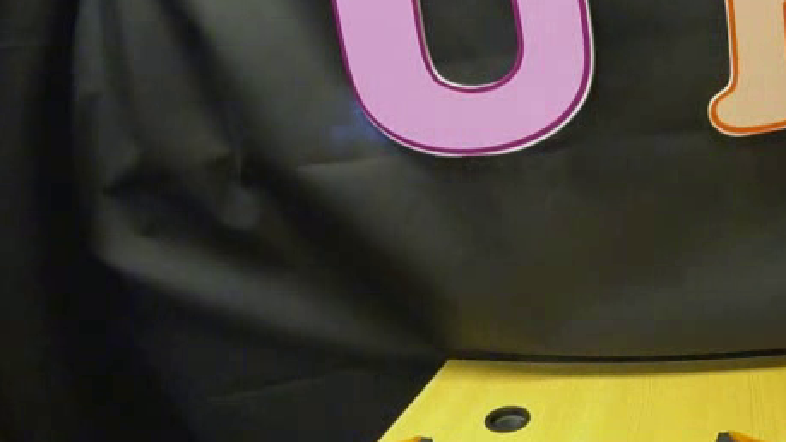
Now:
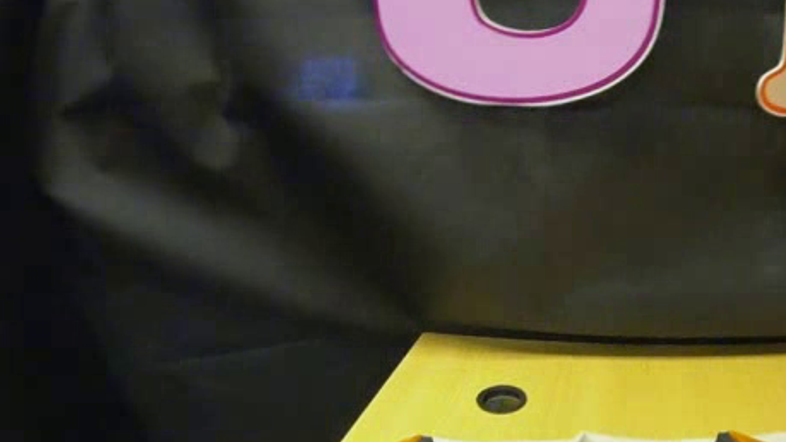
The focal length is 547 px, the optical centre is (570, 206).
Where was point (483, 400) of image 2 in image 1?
[491, 420]
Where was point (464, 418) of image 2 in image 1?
[473, 437]
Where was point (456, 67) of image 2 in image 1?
[424, 125]
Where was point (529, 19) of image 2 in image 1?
[479, 73]
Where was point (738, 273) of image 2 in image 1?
[729, 290]
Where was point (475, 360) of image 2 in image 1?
[490, 384]
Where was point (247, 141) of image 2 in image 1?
[263, 204]
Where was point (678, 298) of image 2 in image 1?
[673, 318]
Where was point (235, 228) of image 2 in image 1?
[266, 280]
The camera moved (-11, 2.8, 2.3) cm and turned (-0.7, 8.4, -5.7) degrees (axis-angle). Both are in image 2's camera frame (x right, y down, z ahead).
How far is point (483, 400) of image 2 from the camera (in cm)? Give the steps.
Match in image 1: (491, 420)
Lens distortion: too large to triangulate
Estimated depth ≈ 55.0 cm
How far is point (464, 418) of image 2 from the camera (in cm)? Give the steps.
Match in image 1: (473, 437)
Lens distortion: too large to triangulate
Estimated depth ≈ 51.4 cm
